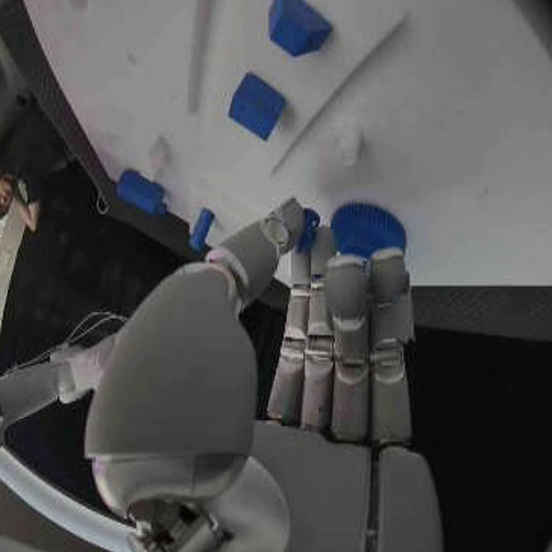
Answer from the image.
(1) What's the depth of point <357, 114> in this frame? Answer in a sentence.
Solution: Measured from the camera, point <357, 114> is 0.087 metres away.
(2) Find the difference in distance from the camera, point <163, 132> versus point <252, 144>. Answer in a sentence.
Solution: Along the optical axis, point <163, 132> is offset behind point <252, 144> by 0.021 metres.
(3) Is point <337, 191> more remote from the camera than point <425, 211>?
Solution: yep
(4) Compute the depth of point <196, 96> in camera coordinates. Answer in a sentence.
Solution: From the viewpoint of this photo, point <196, 96> is 0.108 metres away.
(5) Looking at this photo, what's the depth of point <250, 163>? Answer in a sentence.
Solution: The range from the camera to point <250, 163> is 0.145 metres.
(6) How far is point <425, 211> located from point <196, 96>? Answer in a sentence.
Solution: Taking depth into account, point <425, 211> and point <196, 96> are 0.152 metres apart.
